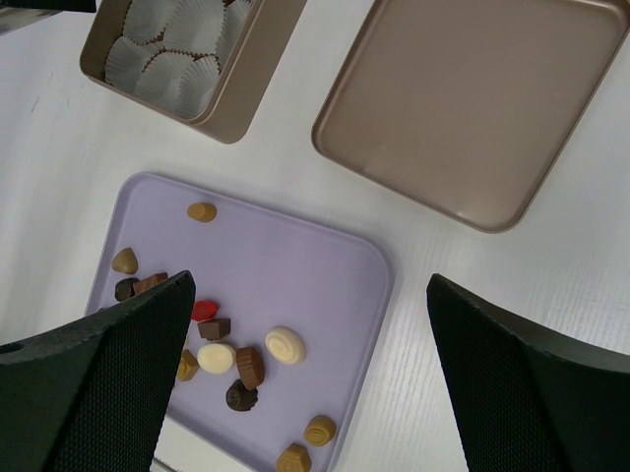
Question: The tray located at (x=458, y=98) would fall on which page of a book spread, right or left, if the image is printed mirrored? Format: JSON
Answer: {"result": "left"}

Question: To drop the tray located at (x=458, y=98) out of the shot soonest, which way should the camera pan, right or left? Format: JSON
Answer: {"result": "left"}

